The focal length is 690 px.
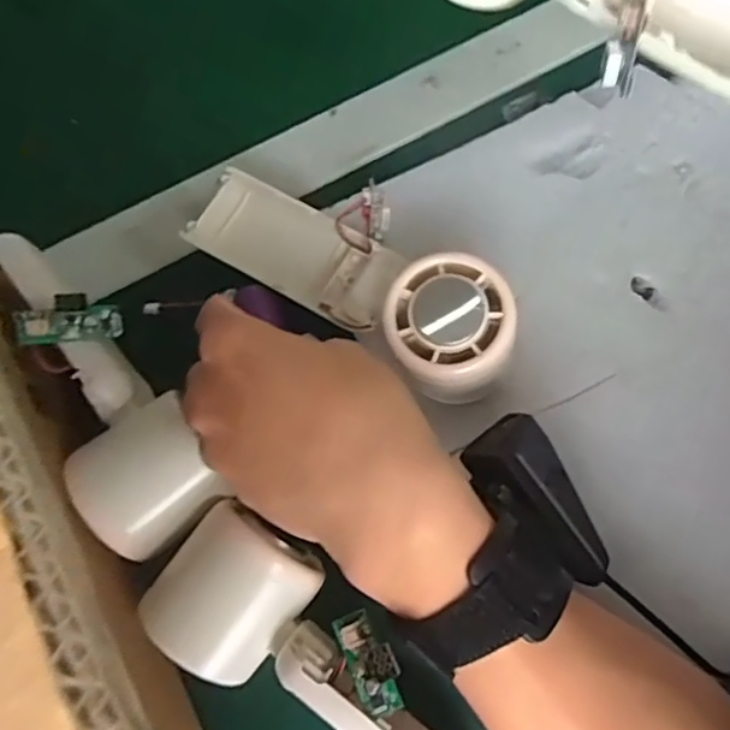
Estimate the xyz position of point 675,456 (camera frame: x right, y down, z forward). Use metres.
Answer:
(0.146, 0.043, 0.305)

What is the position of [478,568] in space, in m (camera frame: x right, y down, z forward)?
(0.037, 0.065, 0.217)

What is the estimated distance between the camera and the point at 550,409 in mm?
317

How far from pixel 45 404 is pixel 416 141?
0.739ft

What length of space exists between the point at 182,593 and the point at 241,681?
4.2cm

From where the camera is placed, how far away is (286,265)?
1.094 feet

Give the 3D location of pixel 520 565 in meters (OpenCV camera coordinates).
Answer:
(0.051, 0.065, 0.220)

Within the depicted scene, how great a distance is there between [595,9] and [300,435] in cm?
18.5

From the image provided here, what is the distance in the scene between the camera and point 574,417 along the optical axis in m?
0.315

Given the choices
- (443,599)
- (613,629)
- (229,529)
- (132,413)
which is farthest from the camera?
(132,413)

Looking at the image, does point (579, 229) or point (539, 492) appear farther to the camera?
point (579, 229)

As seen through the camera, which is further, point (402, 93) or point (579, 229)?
point (402, 93)

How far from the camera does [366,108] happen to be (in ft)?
1.297

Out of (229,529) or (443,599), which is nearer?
(443,599)

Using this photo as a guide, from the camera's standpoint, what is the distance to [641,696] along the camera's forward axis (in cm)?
23.2

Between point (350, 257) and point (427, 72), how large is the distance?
13.7cm

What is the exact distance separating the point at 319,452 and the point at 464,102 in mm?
254

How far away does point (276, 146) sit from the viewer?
0.397 meters

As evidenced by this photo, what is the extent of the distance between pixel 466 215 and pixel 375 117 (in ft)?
0.295

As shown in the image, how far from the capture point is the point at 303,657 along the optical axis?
0.276 metres

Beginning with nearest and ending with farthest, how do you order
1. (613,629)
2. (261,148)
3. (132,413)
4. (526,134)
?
(613,629) < (132,413) < (526,134) < (261,148)

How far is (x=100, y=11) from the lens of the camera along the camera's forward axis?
85.5 centimetres

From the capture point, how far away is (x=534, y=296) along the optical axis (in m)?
0.338
